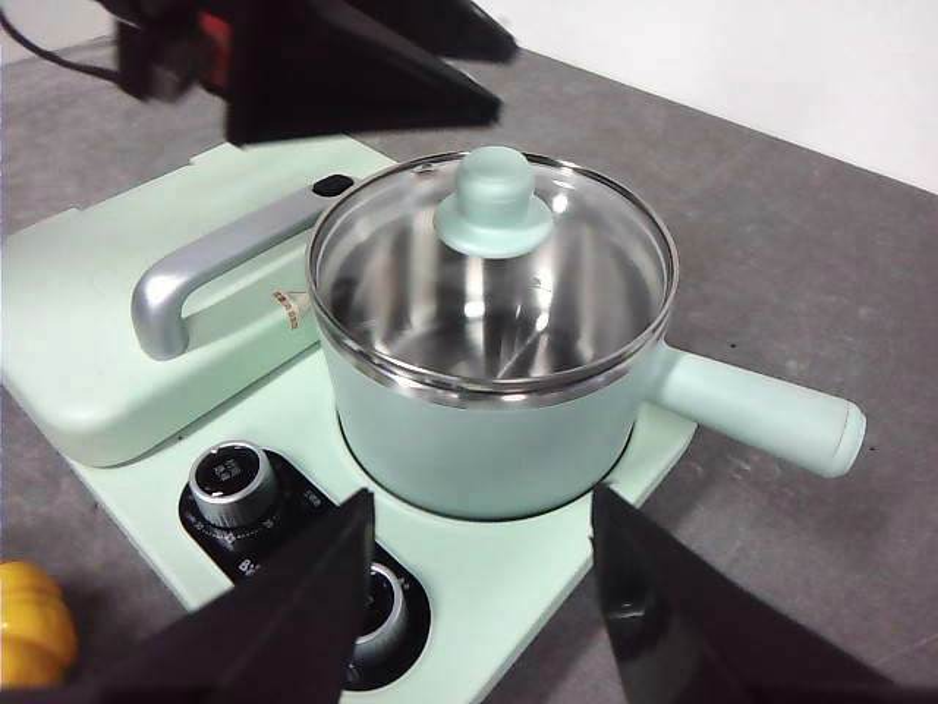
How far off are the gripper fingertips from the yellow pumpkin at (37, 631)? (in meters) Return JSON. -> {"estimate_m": 0.251}
